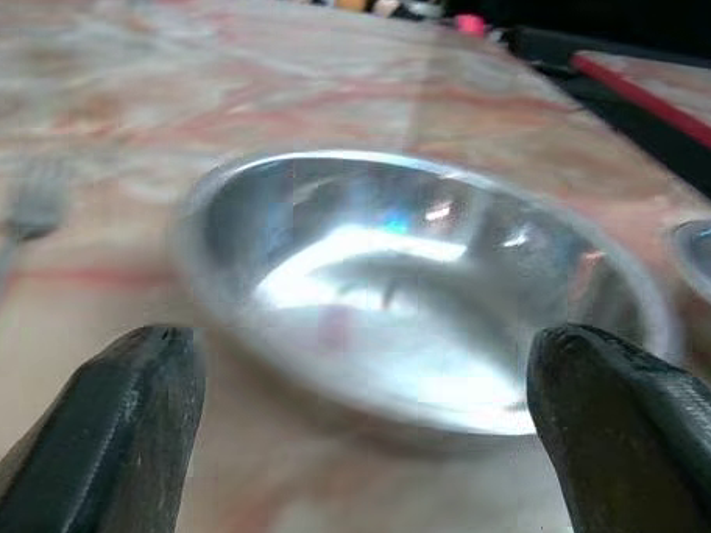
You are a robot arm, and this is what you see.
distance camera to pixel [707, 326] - 26.2 cm.
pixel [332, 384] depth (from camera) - 16.4 cm.
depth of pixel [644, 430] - 7.1 cm.
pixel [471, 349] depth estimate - 23.4 cm.
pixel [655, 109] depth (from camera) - 78.9 cm.
